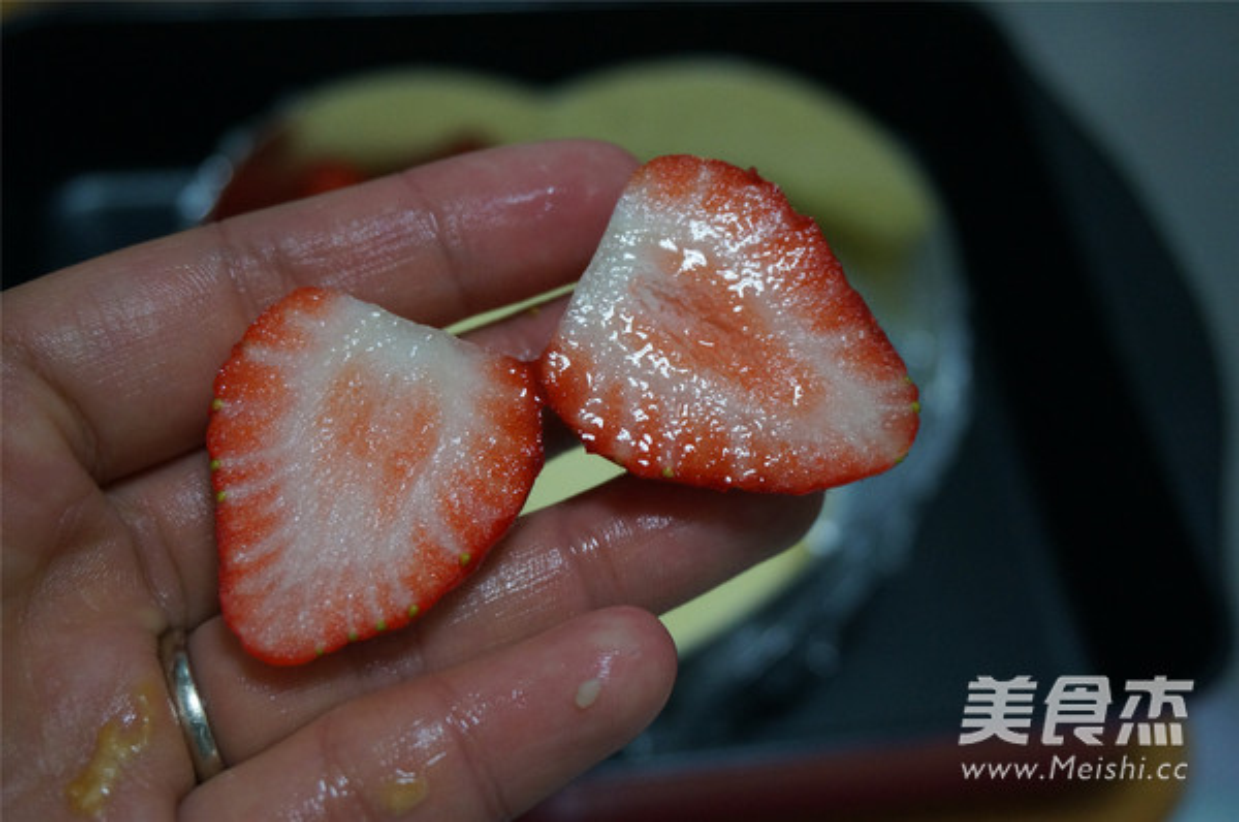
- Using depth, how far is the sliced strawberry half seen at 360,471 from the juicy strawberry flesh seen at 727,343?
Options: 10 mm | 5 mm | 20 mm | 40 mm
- 40 mm
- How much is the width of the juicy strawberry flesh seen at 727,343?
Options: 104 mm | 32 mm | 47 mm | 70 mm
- 32 mm
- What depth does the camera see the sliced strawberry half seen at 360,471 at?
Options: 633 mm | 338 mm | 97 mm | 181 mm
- 181 mm
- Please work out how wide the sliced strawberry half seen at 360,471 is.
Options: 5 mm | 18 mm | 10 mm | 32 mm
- 32 mm
